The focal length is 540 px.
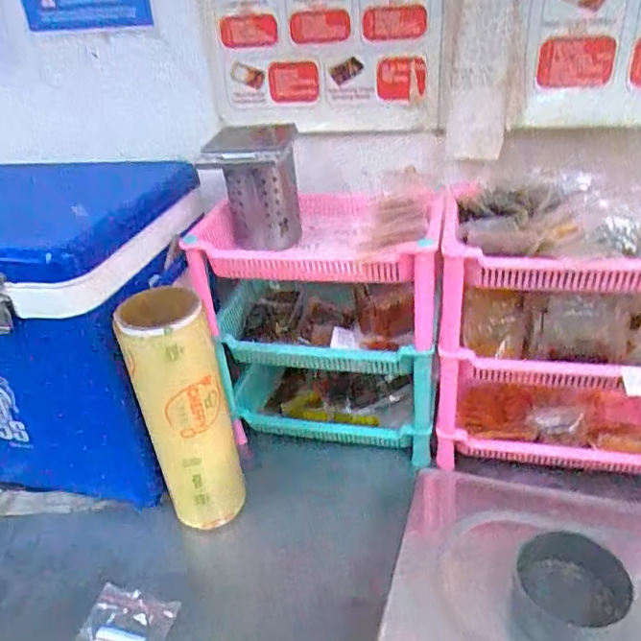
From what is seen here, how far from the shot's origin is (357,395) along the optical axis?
796 millimetres

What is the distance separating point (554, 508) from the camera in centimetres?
53.9

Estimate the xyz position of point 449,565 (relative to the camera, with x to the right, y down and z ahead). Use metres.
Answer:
(0.124, 0.236, 0.518)

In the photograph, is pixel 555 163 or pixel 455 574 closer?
pixel 455 574

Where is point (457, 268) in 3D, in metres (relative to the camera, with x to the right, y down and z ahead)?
(0.147, -0.056, 0.580)

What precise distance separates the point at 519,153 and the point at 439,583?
0.504 meters

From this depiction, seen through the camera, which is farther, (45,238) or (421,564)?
(45,238)

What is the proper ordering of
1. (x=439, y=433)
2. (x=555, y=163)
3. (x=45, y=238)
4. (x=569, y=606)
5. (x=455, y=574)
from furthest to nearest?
(x=45, y=238)
(x=439, y=433)
(x=555, y=163)
(x=455, y=574)
(x=569, y=606)

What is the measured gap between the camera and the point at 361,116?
0.764 m

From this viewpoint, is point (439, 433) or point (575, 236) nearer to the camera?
point (575, 236)

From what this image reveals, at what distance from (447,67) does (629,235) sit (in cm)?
31.0

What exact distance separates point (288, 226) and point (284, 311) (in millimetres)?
146

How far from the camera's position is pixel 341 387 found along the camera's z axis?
81.0 cm

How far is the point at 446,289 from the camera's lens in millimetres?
601

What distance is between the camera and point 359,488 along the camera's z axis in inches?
28.47

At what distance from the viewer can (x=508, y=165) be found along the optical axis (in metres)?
0.676

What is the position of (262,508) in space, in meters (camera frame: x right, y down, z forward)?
(-0.078, 0.251, 0.721)

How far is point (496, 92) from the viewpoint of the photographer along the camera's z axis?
0.680 metres

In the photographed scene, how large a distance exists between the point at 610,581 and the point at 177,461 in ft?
1.485

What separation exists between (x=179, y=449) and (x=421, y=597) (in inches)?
11.85

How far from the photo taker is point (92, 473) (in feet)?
2.315

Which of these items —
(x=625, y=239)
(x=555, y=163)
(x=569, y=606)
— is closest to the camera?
(x=569, y=606)

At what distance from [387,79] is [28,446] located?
671 millimetres
